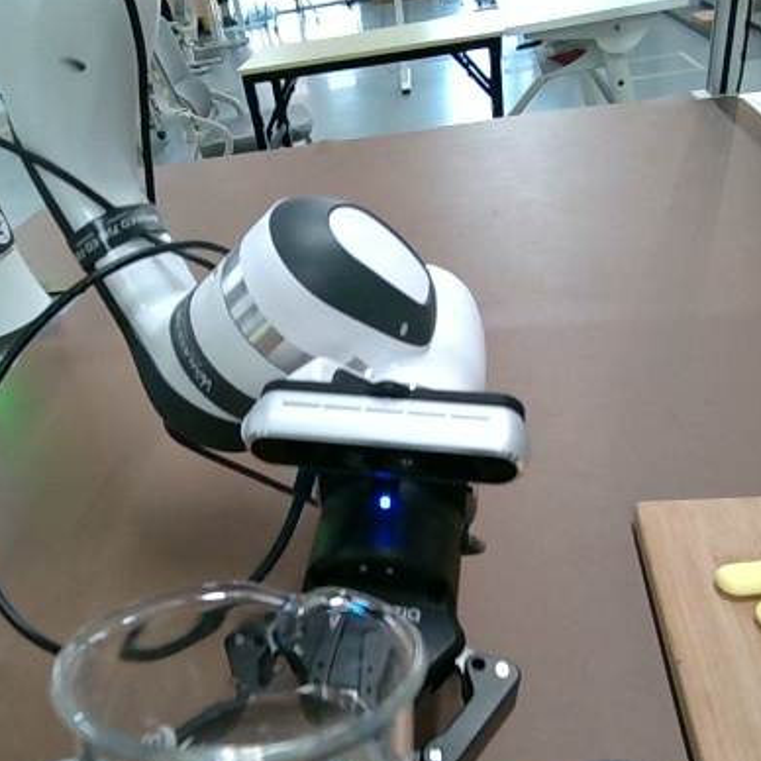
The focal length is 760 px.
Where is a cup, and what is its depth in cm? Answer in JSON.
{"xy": [238, 714], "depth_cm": 14.1}
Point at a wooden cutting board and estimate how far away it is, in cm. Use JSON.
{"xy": [756, 691], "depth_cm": 36.6}
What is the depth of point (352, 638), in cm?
14.5
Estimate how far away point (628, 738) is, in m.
0.376
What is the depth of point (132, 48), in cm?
40.9
